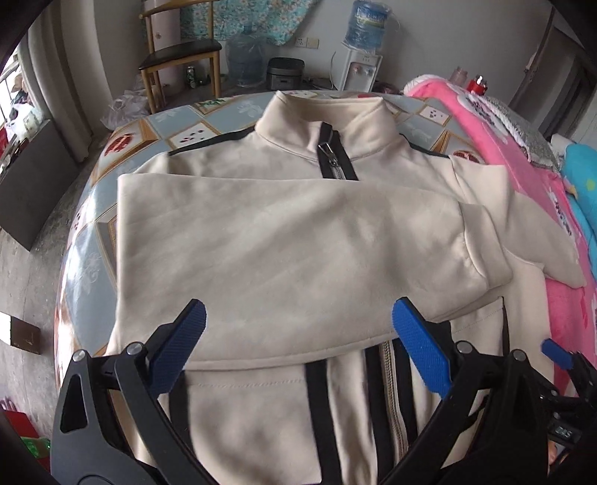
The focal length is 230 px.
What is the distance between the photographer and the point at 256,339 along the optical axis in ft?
0.492

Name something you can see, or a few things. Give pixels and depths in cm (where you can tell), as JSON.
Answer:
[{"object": "blue cloth", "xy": [582, 179]}, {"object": "water dispenser", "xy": [362, 67]}, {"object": "pink blanket", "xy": [522, 179]}, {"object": "cream zip jacket", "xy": [261, 157], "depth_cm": 25.2}, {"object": "spare bottle", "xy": [244, 63], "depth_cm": 118.4}, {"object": "wooden chair", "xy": [179, 56]}]

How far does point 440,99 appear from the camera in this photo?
43.1 centimetres

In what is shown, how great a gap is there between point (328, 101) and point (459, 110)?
390mm

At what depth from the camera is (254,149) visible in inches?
10.21

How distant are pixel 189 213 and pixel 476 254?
12.09 inches

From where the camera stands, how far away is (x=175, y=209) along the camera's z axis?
197 millimetres

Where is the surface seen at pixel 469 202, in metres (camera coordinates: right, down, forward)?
(0.243, -0.051, 0.262)

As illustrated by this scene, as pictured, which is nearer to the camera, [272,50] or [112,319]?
[112,319]

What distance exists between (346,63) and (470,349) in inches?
68.56

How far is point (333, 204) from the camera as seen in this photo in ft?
0.702

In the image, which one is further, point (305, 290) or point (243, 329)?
point (305, 290)

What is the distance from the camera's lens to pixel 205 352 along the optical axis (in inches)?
5.45

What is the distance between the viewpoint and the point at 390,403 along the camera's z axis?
5.50 inches

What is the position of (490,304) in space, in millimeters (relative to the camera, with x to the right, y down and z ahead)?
(216, 76, 185)

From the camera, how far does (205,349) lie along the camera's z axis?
139 mm

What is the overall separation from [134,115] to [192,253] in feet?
4.460

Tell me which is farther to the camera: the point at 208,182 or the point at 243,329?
the point at 208,182
